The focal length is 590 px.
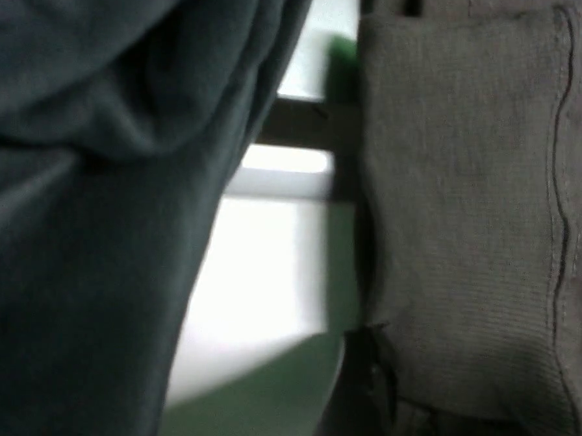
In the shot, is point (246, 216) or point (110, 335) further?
point (246, 216)

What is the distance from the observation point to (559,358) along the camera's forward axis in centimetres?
12.2

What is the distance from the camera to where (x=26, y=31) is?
7.0 centimetres

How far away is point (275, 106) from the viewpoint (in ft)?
0.361

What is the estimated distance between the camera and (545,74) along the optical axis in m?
0.127

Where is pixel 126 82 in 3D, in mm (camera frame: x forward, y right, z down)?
(82, -23, -19)

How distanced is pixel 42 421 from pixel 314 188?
6.3cm

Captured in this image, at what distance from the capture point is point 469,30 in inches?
4.77

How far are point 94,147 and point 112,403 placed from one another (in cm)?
3.6

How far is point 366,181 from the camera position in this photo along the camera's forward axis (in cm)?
11.3

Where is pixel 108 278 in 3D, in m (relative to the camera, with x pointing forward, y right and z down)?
(0.085, -0.027, 0.009)

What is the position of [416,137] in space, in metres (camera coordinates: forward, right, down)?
(0.116, 0.025, -0.016)

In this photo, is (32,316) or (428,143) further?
(428,143)

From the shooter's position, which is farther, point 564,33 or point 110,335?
point 564,33

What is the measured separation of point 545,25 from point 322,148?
0.058m

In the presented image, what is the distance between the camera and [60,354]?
0.083m

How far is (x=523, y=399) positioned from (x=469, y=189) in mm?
45

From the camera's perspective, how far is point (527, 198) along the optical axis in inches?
4.91

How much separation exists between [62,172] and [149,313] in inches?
0.96

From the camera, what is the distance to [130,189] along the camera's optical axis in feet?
0.288

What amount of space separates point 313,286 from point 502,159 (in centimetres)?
4.8
